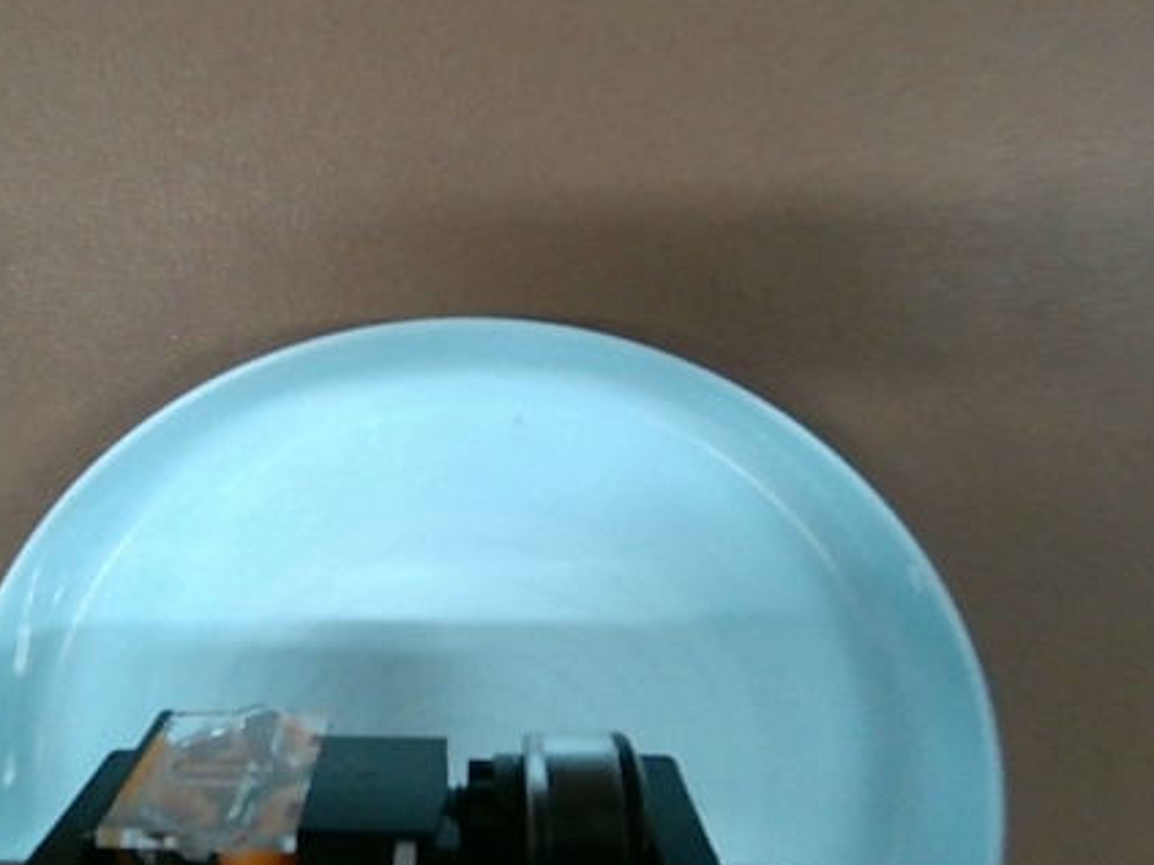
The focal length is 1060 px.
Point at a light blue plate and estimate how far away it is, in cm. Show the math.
Position in the image: (486, 533)
Edges: (12, 571), (976, 662)
Apparent size = √((976 − 12)² + (662 − 571)²) = 968 px
Actual size ≈ 16.6 cm
Distance = focal length × actual size / apparent size = 1060 × 16.6 / 968 = 18.2 cm
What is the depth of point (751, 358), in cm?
19.0
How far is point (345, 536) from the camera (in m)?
0.190
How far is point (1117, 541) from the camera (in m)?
0.194
